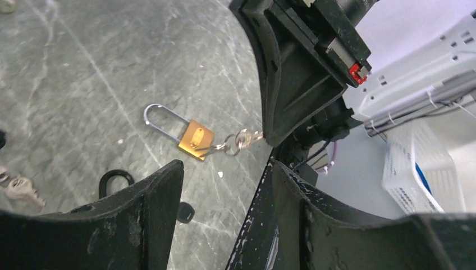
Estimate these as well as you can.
Check: the key near (20, 190) lies to the left of the end effector? yep
How far left or right of the fingertips is the brass padlock near (197, 138)? left: 60 mm
How far ahead of your fingertips is the key near (20, 190), counting only the way the gripper faces? roughly 33 mm
Would the gripper still be short of the brass padlock near (197, 138) after advancing 400 mm in the direction it points? nope
